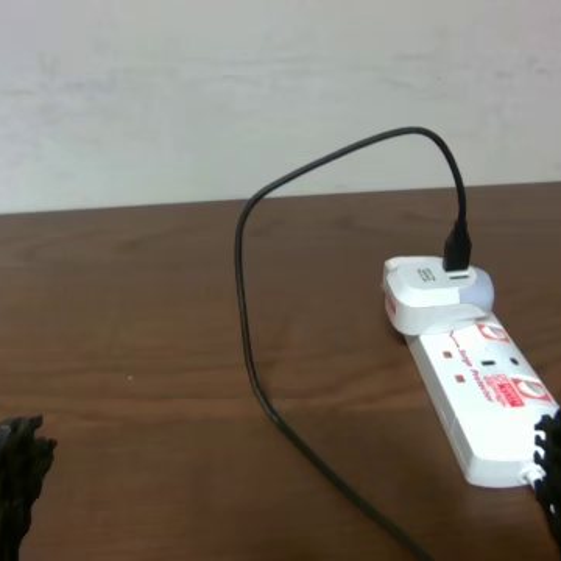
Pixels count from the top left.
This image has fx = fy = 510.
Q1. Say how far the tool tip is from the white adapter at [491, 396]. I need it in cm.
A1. 22.4 cm

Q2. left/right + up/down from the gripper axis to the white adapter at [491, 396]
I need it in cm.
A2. right 11.7 cm, down 10.6 cm

